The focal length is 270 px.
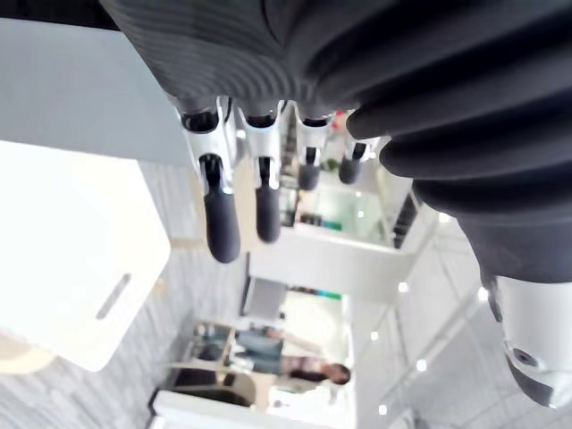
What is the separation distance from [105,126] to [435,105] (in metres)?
0.093

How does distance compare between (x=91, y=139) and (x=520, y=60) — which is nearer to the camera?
(x=520, y=60)

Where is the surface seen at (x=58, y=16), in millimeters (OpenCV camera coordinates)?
(-62, -55, 70)

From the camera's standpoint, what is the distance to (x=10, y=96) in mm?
78

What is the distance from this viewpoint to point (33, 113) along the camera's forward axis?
0.082m

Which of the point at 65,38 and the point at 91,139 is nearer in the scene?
the point at 65,38

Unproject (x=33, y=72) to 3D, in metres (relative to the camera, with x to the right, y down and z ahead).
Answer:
(-0.072, -0.042, 0.073)

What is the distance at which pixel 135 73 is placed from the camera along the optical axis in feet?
0.241

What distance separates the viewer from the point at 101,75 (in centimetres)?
7.4

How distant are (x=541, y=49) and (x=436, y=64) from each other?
0.014 metres

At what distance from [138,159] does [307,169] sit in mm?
88

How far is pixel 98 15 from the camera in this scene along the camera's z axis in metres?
0.070

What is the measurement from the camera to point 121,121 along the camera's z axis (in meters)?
0.083

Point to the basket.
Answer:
[72, 259]

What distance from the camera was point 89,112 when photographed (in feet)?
0.266

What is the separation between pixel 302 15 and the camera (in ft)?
0.127

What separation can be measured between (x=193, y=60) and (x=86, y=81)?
4.5 cm

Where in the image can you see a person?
(332, 370)

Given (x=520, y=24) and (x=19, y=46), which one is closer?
(x=520, y=24)
